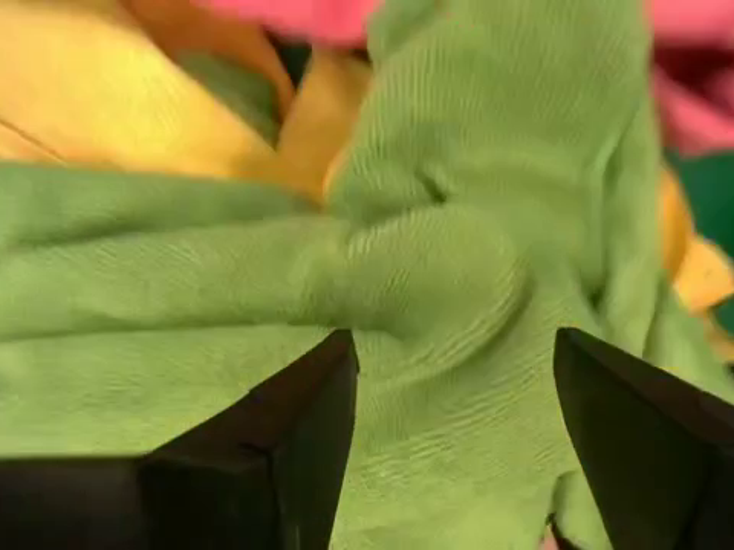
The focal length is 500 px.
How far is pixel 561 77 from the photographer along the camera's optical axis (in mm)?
134

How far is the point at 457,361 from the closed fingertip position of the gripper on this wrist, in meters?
0.032

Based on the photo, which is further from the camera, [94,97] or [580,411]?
[94,97]

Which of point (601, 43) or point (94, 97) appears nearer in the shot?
point (601, 43)

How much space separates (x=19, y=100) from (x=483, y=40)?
0.460ft

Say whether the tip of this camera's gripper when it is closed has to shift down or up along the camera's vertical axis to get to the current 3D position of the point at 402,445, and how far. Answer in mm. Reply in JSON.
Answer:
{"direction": "down", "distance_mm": 31}

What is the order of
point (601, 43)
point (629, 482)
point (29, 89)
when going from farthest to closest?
point (29, 89) > point (601, 43) > point (629, 482)

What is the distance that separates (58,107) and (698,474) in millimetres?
187

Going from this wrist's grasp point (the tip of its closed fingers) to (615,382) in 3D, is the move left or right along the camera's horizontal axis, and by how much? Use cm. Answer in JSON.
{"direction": "right", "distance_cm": 2.1}

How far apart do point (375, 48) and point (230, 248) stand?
0.239ft

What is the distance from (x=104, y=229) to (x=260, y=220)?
0.150 feet

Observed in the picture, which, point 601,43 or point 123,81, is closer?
point 601,43

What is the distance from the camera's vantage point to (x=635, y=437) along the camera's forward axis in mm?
72

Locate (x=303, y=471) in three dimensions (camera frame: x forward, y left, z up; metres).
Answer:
(0.067, 0.008, -0.026)

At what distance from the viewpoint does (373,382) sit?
14.2 centimetres

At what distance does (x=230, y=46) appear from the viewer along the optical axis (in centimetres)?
17.2

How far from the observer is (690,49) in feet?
0.462

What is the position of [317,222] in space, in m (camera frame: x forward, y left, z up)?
(0.152, 0.015, 0.016)

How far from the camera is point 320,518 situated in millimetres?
77

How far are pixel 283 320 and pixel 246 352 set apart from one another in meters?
0.014

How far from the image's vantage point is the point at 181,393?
15.4 cm

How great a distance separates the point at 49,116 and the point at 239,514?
0.521 ft

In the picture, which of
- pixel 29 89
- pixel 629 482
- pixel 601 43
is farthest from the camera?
pixel 29 89

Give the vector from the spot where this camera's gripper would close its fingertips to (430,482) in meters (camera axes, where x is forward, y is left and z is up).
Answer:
(0.036, 0.001, -0.042)

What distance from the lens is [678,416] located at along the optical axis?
63mm

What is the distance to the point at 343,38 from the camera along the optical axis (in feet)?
0.500

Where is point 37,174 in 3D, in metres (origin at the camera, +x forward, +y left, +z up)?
(0.152, 0.096, 0.029)
